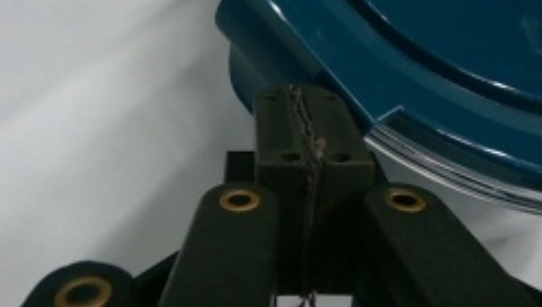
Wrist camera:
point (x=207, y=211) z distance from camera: 7 centimetres
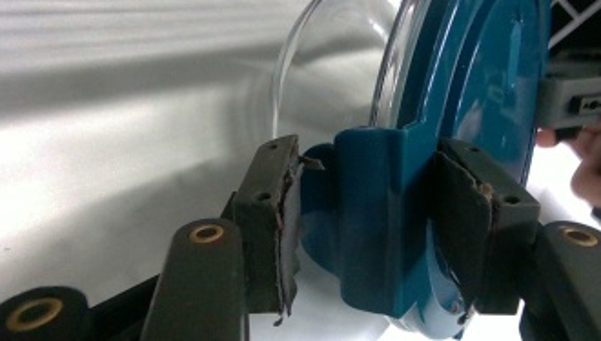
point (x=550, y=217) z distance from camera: 34 centimetres
